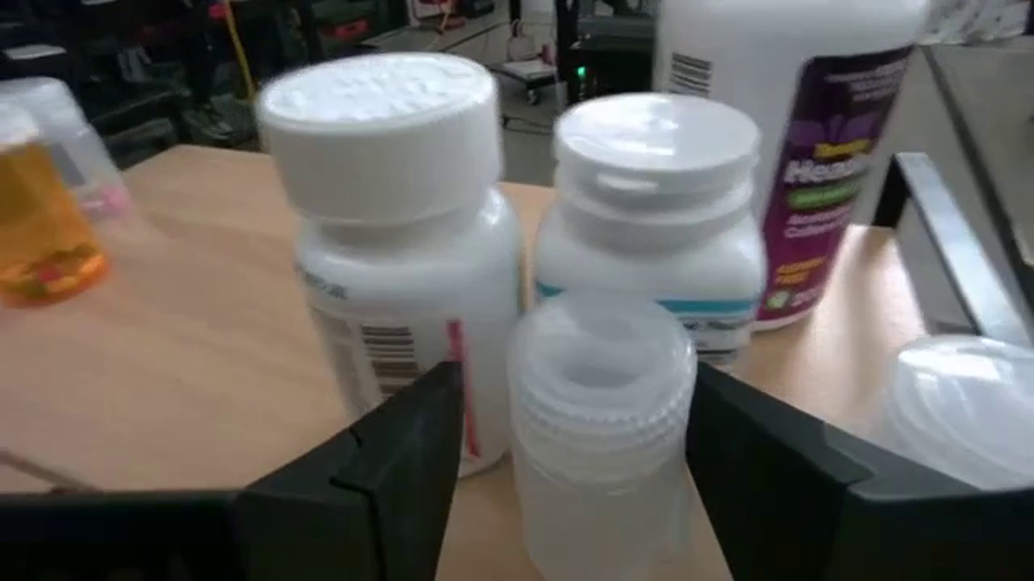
Input: Do you know how wide the translucent white cap seen at (601, 362) is? Reply in plain English.
Output: Approximately 3.0 cm.
Input: Looking at this photo, what's the depth of the small bottle seen at (648, 234)? Reply in plain English.
Output: Around 9.6 cm.
